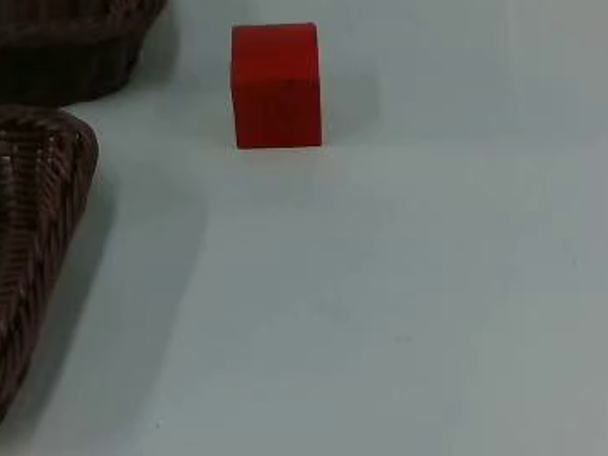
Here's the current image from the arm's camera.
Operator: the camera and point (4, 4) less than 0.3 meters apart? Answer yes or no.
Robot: no
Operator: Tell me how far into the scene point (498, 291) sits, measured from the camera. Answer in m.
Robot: 0.516 meters
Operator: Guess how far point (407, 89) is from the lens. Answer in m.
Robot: 0.632 meters
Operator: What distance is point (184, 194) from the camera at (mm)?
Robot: 575 millimeters
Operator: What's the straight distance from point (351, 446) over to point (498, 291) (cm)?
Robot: 11.7 centimeters
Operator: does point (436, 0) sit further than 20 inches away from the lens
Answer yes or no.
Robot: yes
